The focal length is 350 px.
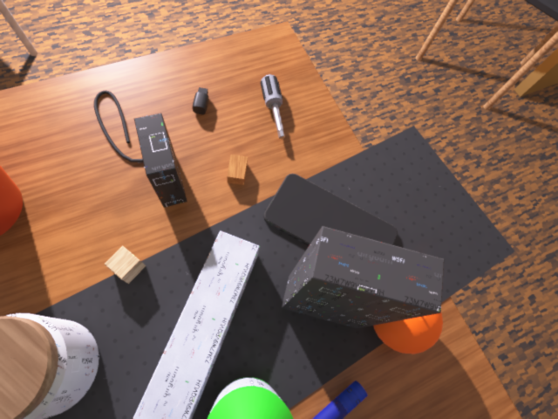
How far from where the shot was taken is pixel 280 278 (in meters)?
0.408

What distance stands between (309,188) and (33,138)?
1.166 feet

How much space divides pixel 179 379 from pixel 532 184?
1622mm

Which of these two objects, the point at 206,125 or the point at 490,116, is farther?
the point at 490,116

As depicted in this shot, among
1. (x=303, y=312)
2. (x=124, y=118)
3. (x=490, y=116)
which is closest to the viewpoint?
(x=303, y=312)

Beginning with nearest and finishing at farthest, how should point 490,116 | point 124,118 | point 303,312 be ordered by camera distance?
1. point 303,312
2. point 124,118
3. point 490,116

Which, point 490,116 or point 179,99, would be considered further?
point 490,116

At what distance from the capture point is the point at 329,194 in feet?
1.463

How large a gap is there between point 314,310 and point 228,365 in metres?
0.110

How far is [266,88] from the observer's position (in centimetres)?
48.2

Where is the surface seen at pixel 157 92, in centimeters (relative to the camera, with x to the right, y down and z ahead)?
(-16.9, -16.2, 48.7)

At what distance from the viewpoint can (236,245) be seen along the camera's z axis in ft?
1.239

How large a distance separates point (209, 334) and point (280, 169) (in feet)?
0.732

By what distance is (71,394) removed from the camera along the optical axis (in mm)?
309

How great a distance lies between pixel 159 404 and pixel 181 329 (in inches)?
2.58

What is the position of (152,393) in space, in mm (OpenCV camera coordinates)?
(-115, 167, 319)

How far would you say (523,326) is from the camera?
1.223m

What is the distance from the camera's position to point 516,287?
1.274m

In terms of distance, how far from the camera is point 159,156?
0.355m

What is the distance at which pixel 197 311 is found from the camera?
0.349 m

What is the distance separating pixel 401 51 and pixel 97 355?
1.749 meters

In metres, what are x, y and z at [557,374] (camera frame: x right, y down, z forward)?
(0.934, 0.554, 1.174)
